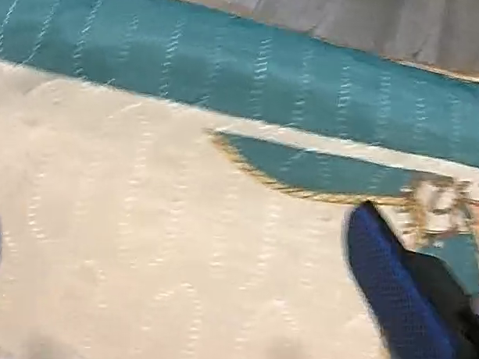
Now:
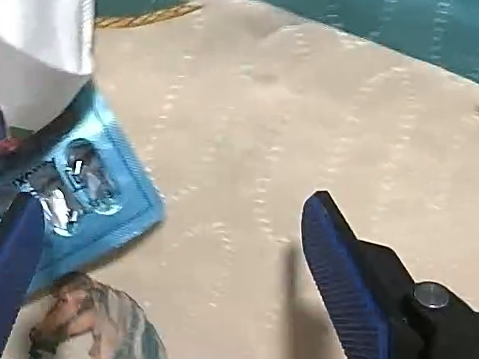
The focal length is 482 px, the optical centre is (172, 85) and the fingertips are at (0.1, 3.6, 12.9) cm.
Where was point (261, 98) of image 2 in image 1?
[30, 137]
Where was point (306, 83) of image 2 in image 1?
[62, 123]
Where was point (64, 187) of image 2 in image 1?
out of view
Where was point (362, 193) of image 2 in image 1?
[112, 204]
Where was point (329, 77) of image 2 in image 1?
[79, 117]
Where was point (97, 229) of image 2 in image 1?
out of view
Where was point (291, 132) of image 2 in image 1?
[54, 161]
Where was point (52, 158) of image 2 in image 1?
out of view
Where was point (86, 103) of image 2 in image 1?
out of view
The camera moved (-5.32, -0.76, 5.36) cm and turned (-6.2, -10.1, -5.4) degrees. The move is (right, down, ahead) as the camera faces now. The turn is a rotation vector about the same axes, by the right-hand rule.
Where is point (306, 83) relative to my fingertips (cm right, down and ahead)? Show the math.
In image 1: (62, 123)
Lens distortion: small
With the camera's turn undone = (62, 123) rotated by (6.2, 10.1, 5.4) degrees = (148, 64)
Disparity in x = 148 - 306 = -158 px
Pixels from centre = 148 - 172 = -24 px
Depth = (focal length · move right - pixels from centre · move ahead) / disparity = (482 · (-5.32) - (-24) · 5.36) / (-158) = (-2564.24 - (-128.64)) / (-158) = -2435.6 / (-158) = 15.4 cm
Right of the camera = (x - centre x) · depth / focal length = (306 - 172) · 15.4 / 482 = 4.3 cm
Down from the camera = (y - centre y) · depth / focal length = (83 - 85) · 15.4 / 482 = -0.1 cm
Offset = (right, down, depth) - fingertips = (4.3, -0.1, 15.4) - (0.1, 3.6, 12.9) = (4.2, -3.7, 2.5) cm
Between the fingers? no
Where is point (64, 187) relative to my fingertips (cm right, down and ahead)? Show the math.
In image 1: out of view, so can't triangulate
Depth ≈ 13.8 cm
Right of the camera = (x - centre x) · depth / focal length = (64 - 172) · 13.8 / 482 = -3.1 cm
Down from the camera = (y - centre y) · depth / focal length = (187 - 85) · 13.8 / 482 = 2.9 cm
Offset = (right, down, depth) - fingertips = (-3.1, 2.9, 13.8) - (0.1, 3.6, 12.9) = (-3.2, -0.7, 0.9) cm
Between the fingers? maybe
